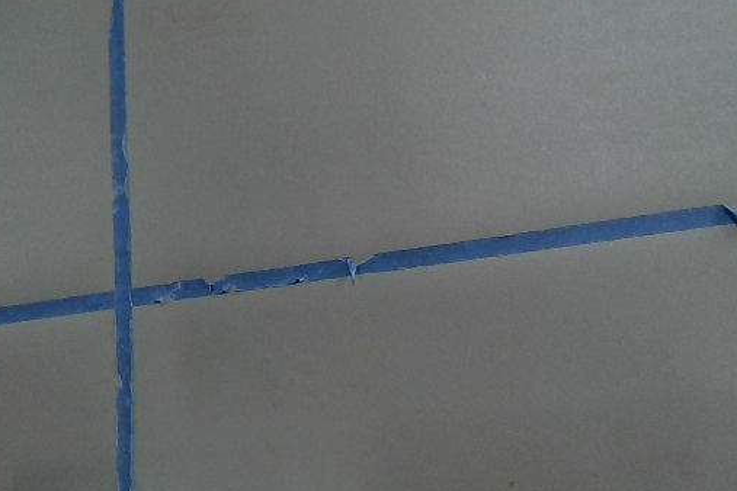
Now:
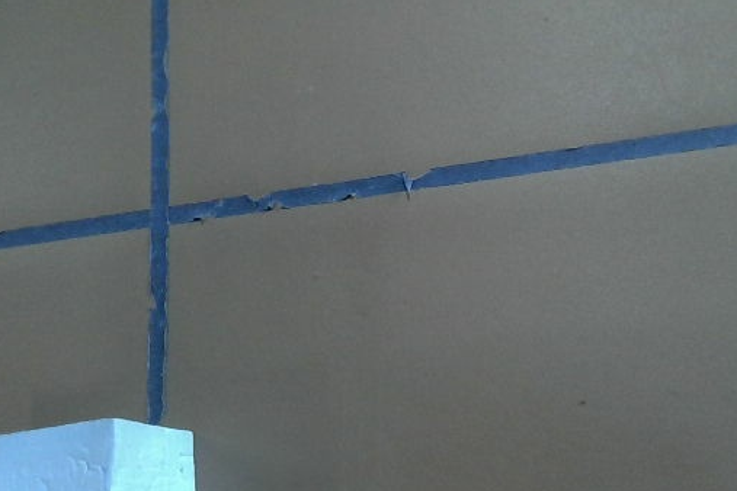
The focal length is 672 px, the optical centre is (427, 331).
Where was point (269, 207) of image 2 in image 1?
[224, 290]
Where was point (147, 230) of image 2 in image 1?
[112, 311]
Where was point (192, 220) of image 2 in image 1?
[153, 302]
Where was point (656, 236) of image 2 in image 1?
[582, 323]
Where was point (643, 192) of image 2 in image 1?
[571, 280]
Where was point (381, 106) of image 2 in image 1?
[327, 191]
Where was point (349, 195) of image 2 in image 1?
[298, 279]
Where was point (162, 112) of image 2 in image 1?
[122, 194]
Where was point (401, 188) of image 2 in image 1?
[346, 273]
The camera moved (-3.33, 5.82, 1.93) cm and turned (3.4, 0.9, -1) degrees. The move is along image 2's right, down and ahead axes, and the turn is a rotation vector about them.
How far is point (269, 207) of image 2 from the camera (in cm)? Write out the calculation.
In image 1: (224, 290)
Lens distortion: small
With the camera's turn undone = (224, 290) rotated by (-3.4, -0.9, 1) degrees = (213, 326)
Shift in y = 326 - 207 = 119 px
Pixels from centre = 326 - 331 = -5 px
Depth = (focal length × move down - pixels from centre × move ahead) / shift = (672 × 5.82 - (-5) × 1.93) / 119 = (3911.04 - (-9.65)) / 119 = 3920.69 / 119 = 32.9 cm
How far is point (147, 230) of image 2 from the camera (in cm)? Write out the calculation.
In image 1: (112, 311)
Lens distortion: small
With the camera's turn undone = (112, 311) rotated by (-3.4, -0.9, 1) degrees = (99, 345)
Shift in y = 345 - 230 = 115 px
Pixels from centre = 345 - 331 = 14 px
Depth = (focal length × move down - pixels from centre × move ahead) / shift = (672 × 5.82 - 14 × 1.93) / 115 = (3911.04 - 27.02) / 115 = 3884.02 / 115 = 33.8 cm
